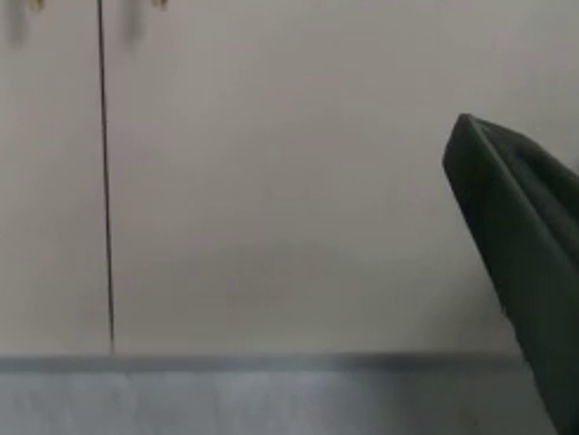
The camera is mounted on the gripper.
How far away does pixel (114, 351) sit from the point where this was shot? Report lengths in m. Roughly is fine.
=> 0.82 metres
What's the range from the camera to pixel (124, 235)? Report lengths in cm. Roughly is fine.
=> 69 centimetres
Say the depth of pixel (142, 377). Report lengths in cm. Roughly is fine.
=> 92 centimetres
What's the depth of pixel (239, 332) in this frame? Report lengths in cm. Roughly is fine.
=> 83 centimetres
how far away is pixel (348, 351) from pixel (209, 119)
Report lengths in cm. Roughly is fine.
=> 38 centimetres
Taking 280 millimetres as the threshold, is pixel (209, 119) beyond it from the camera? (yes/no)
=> yes
